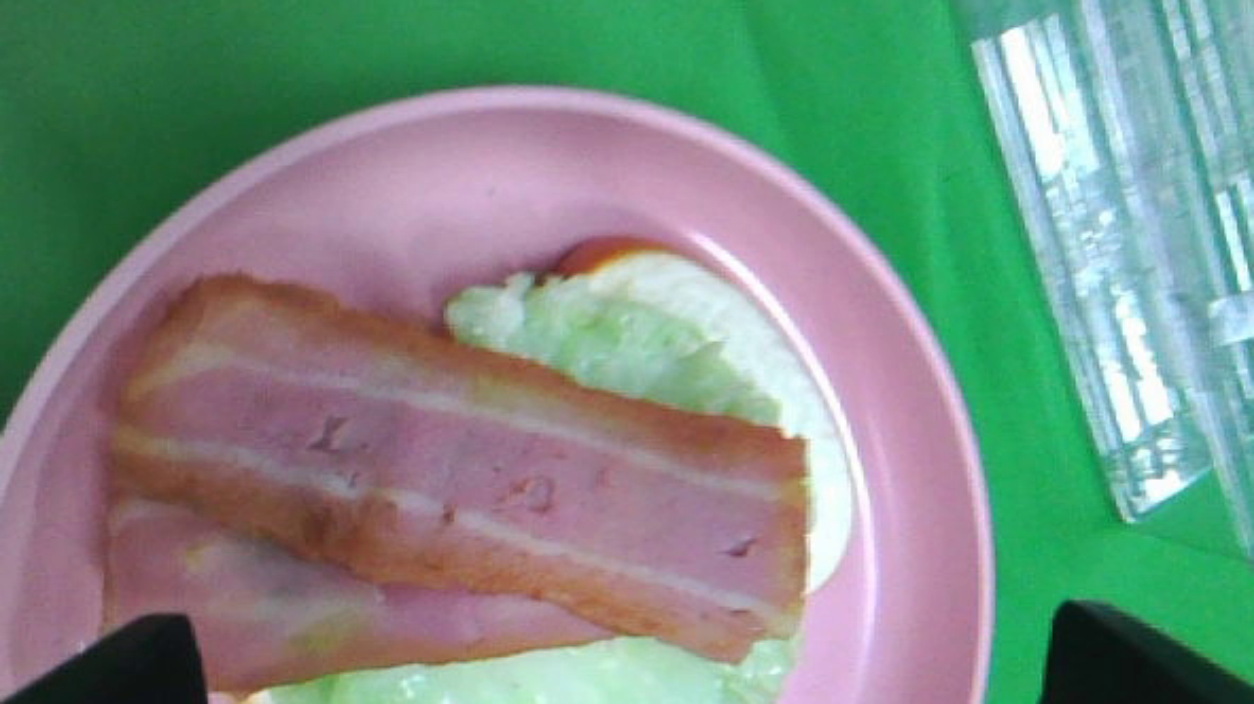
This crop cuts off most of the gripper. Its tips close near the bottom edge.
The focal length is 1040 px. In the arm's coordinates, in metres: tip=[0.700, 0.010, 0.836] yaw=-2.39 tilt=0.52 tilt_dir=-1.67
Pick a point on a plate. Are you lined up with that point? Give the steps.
Plate: pixel (904, 579)
Spot straight below the gripper: (445, 563)
Error right in the image ≈ 0.116 m
Error up in the image ≈ -0.014 m
Image right, in the arm's axes = (cos(yaw), sin(yaw)) = (cos(-2.39), sin(-2.39)) = (-0.731, -0.683)
Image up, in the arm's axes = (-sin(yaw), cos(yaw)) = (0.683, -0.731)
Move = error right × image right + error up × image up = 0.116 × (-0.731, -0.683) + (-0.014) × (0.683, -0.731) = (-0.094, -0.069) m
New position = tip + move = (0.700, 0.010) + (-0.094, -0.069) = (0.606, -0.059) m
Length of the move = √((-0.094)² + (-0.069)²) = 0.117 m
Lined up (within 0.02 m)? 0.117 ≥ 0.02, so no
